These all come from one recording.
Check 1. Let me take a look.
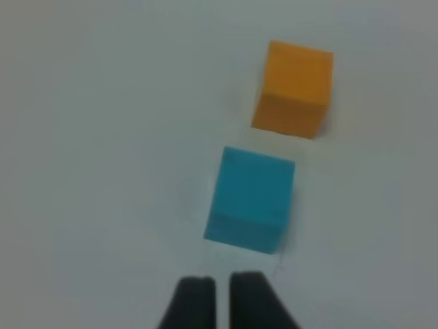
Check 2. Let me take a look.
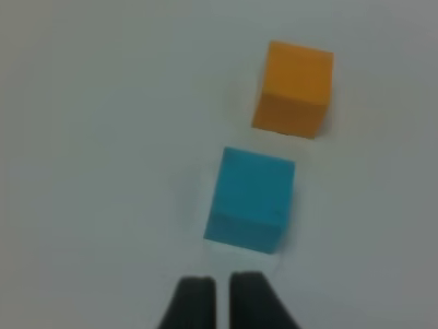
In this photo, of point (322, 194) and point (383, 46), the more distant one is point (383, 46).
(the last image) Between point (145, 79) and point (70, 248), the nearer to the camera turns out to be point (70, 248).
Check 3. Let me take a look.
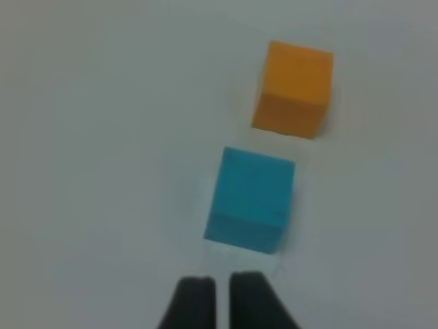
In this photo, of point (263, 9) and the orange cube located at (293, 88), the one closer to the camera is the orange cube located at (293, 88).
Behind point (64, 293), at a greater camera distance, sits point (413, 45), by 131 mm.
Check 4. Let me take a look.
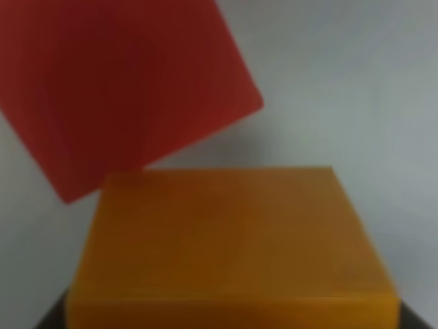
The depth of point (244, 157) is 164 mm.
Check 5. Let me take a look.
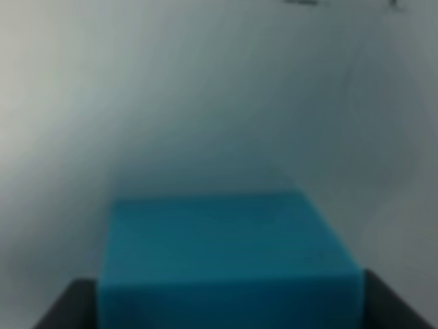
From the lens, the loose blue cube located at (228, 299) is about 99 mm away.
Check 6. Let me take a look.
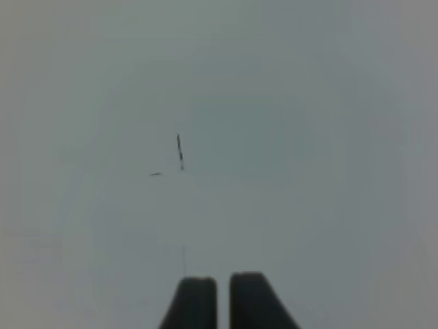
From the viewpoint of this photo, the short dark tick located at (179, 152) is 446 mm away.
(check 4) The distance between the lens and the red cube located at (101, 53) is 113 mm.
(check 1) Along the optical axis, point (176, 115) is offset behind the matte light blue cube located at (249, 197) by 64 mm.
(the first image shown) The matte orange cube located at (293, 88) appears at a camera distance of 386 mm.
